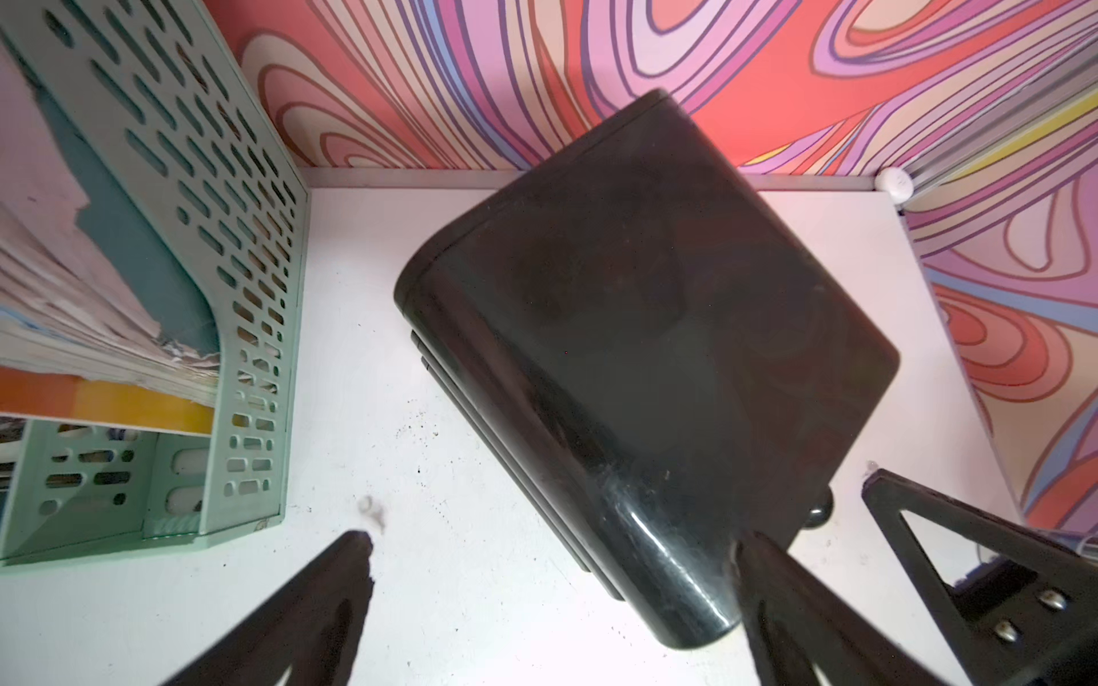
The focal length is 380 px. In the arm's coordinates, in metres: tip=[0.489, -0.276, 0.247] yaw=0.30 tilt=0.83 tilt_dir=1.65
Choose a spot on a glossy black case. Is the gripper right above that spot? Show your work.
Glossy black case: pixel (653, 353)
Going straight down, the gripper lands at: (485, 503)
Error right in the picture ~ 0.058 m
Error up in the picture ~ 0.066 m
Picture right, in the arm's axes = (cos(yaw), sin(yaw)) = (cos(0.30), sin(0.30)) = (0.955, 0.296)
Picture up, in the arm's axes = (-sin(yaw), cos(yaw)) = (-0.296, 0.955)
Move = error right * picture right + error up * picture up = 0.058 * (0.955, 0.296) + 0.066 * (-0.296, 0.955) = (0.036, 0.080) m
New position = tip + move = (0.489, -0.276) + (0.036, 0.080) = (0.525, -0.196) m
Distance to move = sqrt(0.036**2 + 0.080**2) = 0.088 m
Lined up (within 0.02 m)? 0.088 >= 0.02, so no
